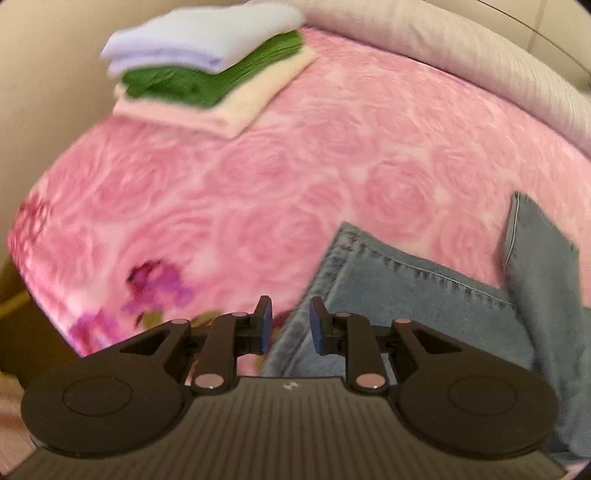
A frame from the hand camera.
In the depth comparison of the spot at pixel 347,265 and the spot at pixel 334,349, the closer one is the spot at pixel 334,349.
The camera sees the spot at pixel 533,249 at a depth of 233mm.
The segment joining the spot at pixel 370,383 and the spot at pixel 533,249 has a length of 301mm.
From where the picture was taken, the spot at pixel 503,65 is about 421mm away.
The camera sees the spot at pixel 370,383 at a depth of 62mm.
